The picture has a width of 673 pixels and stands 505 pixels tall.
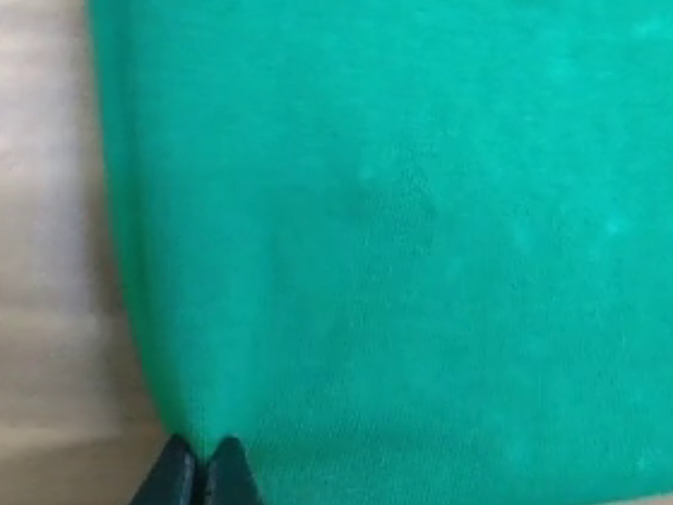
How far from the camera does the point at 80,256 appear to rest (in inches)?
5.61

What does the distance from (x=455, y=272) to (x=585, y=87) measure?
4.2 cm

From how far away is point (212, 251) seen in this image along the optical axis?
0.488 feet

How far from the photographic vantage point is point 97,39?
14.2 centimetres

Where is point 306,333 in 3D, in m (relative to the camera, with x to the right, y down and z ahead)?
(-0.005, 0.013, 0.157)

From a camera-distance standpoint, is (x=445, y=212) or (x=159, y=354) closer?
(x=159, y=354)

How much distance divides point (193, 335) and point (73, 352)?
0.062 feet

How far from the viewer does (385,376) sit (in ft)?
0.534

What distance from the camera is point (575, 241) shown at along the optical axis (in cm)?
17.9

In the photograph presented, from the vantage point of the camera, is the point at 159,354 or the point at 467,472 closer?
the point at 159,354

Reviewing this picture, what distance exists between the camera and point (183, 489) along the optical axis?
0.383ft

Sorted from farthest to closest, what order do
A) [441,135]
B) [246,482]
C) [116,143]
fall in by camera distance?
[441,135] > [116,143] > [246,482]

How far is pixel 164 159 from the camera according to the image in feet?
0.477

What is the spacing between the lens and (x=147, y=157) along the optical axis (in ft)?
0.474

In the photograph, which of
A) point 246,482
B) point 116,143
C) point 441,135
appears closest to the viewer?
point 246,482

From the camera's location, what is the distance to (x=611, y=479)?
18.5cm

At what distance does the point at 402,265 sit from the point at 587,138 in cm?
4.4

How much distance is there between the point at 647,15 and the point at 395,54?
2.12 inches

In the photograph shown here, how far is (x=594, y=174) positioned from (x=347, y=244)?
2.04 inches

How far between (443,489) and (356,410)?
2.4cm

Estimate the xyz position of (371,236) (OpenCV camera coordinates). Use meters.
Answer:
(0.006, -0.002, 0.161)

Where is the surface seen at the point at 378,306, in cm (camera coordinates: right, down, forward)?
(0.7, 0.9, 16.2)
